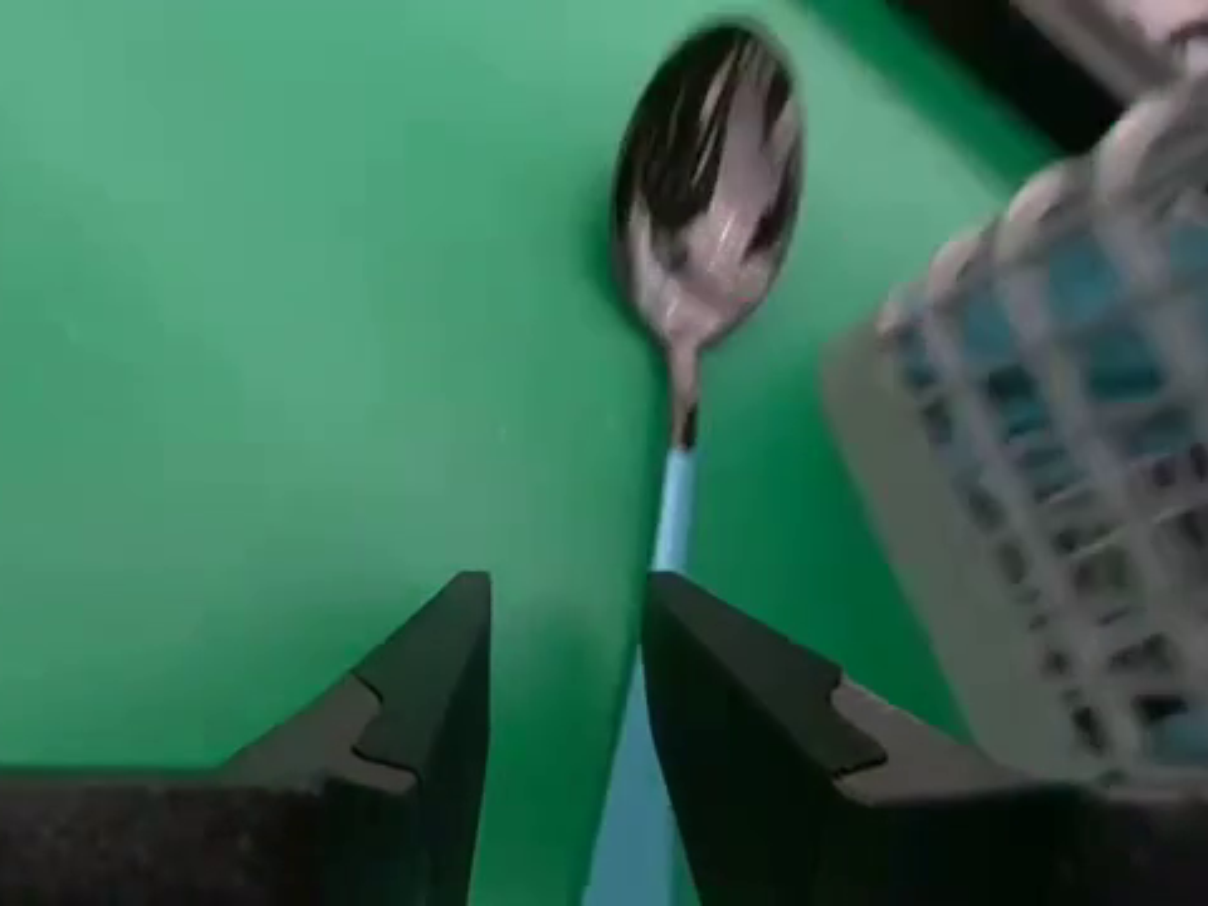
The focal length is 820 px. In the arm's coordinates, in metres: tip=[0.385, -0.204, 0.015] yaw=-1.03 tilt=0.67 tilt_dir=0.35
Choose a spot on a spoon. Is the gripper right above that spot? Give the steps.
Spoon: at (705, 177)
Going straight down, the gripper lands at: (543, 609)
Gap right in the image ≈ 0.021 m
Gap up in the image ≈ 0.064 m
Image right, in the arm's axes = (cos(yaw), sin(yaw)) = (cos(-1.03), sin(-1.03)) = (0.515, -0.857)
Image up, in the arm's axes = (-sin(yaw), cos(yaw)) = (0.857, 0.515)
Move = gap right × image right + gap up × image up = 0.021 × (0.515, -0.857) + 0.064 × (0.857, 0.515) = (0.066, 0.015) m
Goal = tip + move = (0.385, -0.204) + (0.066, 0.015) = (0.451, -0.189) m
Distance to move = √(0.066² + 0.015²) = 0.068 m
Lined up (within 0.02 m)? 0.068 ≥ 0.02, so no
